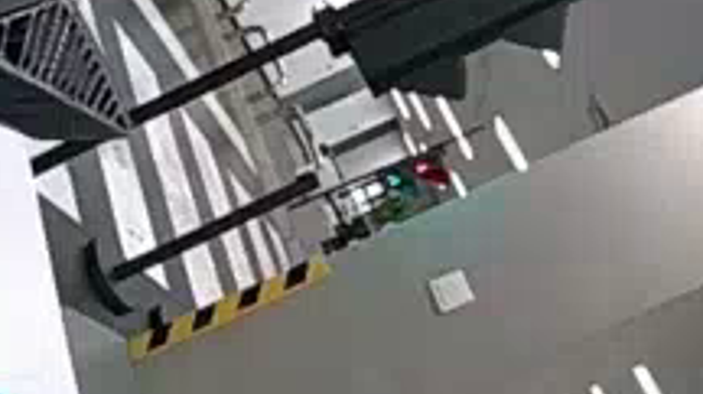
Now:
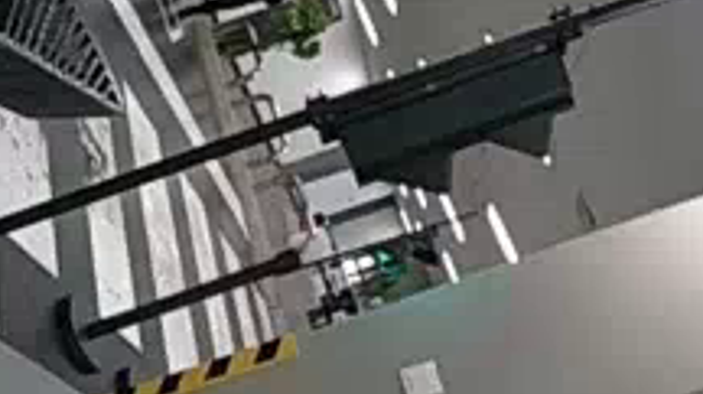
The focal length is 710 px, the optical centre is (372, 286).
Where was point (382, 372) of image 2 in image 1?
[411, 286]
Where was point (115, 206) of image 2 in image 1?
[124, 149]
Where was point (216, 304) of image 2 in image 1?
[232, 238]
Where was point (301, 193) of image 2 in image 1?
[303, 124]
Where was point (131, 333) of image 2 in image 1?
[156, 273]
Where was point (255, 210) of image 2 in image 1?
[259, 143]
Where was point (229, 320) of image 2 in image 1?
[247, 254]
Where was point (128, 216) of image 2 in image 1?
[138, 158]
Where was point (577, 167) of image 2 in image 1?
[587, 67]
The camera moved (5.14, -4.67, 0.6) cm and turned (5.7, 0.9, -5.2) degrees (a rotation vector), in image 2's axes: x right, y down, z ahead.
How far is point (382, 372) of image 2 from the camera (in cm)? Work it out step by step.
Match in image 1: (411, 286)
Lens distortion: small
With the camera's turn undone = (411, 286) rotated by (-5.7, -0.9, 5.2) degrees = (397, 360)
Parallax in x = 397 - 382 = 15 px
Pixels from centre = 397 - 372 = 25 px
Depth = (focal length * move right - pixels from centre * move ahead) / parallax = (710 * 5.14 - 25 * 0.6) / 15 = (3649.4 - 15) / 15 = 3634.4 / 15 = 242.3 cm
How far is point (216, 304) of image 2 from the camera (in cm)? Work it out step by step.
Match in image 1: (232, 238)
Lens distortion: small
With the camera's turn undone = (232, 238) rotated by (-5.7, -0.9, 5.2) degrees = (223, 296)
Parallax in y = 296 - 304 = -8 px, too small to triangulate
Estimated depth ~ 504.3 cm
